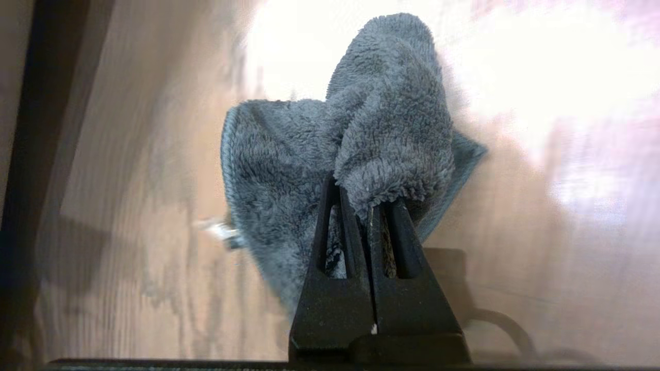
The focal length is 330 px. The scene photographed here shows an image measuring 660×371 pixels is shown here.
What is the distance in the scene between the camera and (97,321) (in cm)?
26.5

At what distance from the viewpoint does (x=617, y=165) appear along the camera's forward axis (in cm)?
12.5

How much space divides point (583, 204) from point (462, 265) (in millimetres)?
54

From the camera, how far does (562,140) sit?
12.9 cm

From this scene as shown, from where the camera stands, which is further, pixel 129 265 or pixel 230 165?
pixel 129 265

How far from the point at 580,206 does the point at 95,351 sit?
352 mm

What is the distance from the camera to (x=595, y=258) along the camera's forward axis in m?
0.13

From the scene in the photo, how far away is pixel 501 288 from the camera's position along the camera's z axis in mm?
148

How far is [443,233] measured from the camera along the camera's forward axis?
152 millimetres

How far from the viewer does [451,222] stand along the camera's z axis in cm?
15.0

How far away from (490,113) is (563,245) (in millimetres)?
63

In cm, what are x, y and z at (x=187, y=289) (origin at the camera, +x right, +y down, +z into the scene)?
(-10.1, 6.8, 23.1)

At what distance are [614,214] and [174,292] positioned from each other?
0.26 metres

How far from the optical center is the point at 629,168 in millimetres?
124

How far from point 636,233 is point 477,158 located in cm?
6.6

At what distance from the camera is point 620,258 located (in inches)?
5.15

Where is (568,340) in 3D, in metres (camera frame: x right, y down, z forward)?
(0.103, 0.065, 0.143)

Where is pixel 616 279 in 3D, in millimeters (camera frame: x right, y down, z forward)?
(116, 35, 133)

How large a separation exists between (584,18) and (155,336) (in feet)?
1.03

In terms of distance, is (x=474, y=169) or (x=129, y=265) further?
(x=129, y=265)
